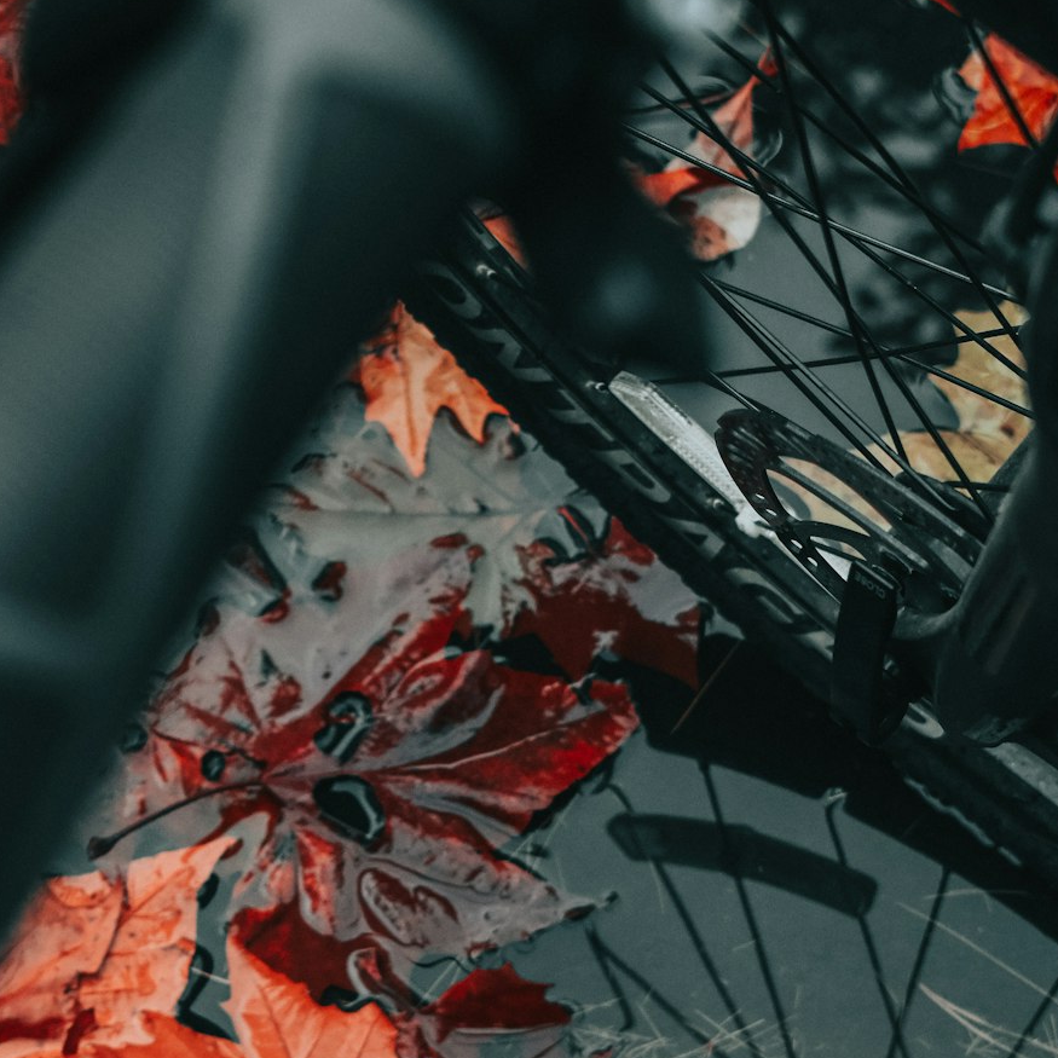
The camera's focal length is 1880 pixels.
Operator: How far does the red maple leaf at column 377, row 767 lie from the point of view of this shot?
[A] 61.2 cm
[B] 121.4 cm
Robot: [A]
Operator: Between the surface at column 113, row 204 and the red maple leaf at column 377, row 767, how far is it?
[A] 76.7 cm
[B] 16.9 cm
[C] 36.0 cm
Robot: [C]
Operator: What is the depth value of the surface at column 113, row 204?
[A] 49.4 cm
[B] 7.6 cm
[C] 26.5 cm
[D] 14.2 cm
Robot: [C]
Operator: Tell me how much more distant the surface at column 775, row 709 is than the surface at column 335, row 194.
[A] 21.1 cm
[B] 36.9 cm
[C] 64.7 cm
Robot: [B]
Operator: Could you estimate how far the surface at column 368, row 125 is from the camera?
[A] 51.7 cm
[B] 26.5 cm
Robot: [B]
